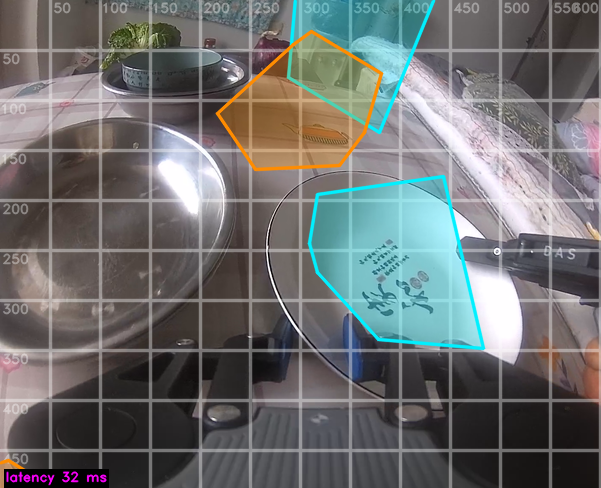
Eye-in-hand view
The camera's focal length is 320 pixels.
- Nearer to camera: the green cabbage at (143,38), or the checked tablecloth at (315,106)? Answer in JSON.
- {"estimate": "checked tablecloth"}
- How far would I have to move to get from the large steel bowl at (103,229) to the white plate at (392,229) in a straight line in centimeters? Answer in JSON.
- {"estimate_cm": 19.9}
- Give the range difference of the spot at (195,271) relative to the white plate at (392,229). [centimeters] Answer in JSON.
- {"estimate_cm": -6.3}
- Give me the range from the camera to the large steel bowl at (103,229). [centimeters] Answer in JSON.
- {"estimate_cm": 18.5}
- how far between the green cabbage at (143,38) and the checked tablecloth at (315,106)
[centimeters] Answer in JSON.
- {"estimate_cm": 39.7}
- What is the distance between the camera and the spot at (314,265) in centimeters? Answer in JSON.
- {"estimate_cm": 18.1}
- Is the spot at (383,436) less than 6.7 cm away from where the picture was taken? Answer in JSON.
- {"estimate": true}
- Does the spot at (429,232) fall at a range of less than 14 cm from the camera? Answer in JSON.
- {"estimate": false}
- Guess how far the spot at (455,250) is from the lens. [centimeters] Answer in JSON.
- {"estimate_cm": 21.1}
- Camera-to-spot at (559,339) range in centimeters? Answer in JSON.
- {"estimate_cm": 21.6}
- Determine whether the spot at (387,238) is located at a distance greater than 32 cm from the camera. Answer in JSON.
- {"estimate": false}
